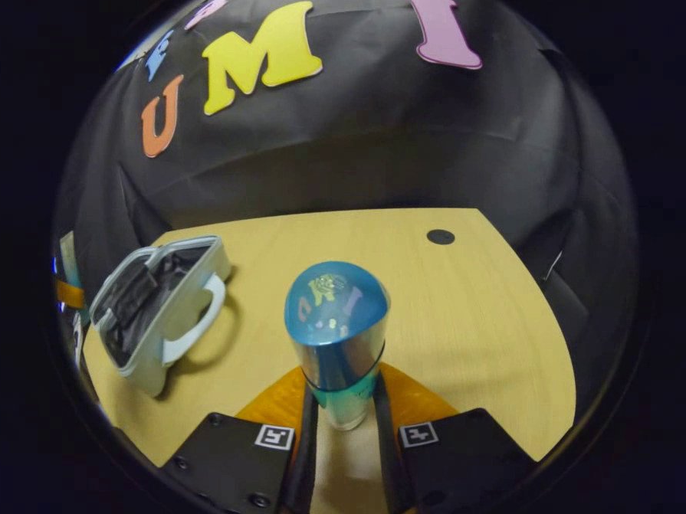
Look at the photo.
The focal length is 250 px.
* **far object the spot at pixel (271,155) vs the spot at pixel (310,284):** the spot at pixel (271,155)
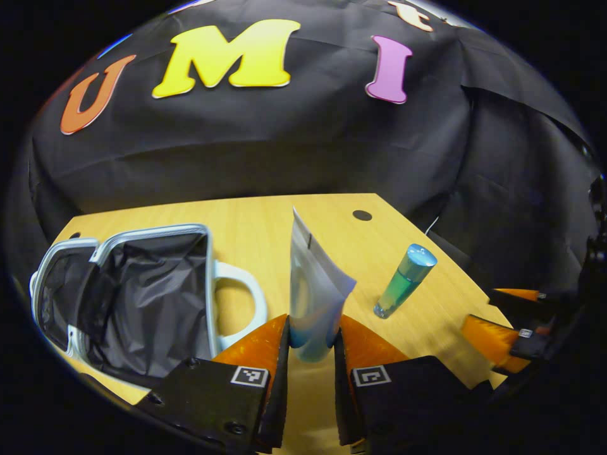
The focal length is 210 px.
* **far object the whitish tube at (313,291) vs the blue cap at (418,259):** the blue cap
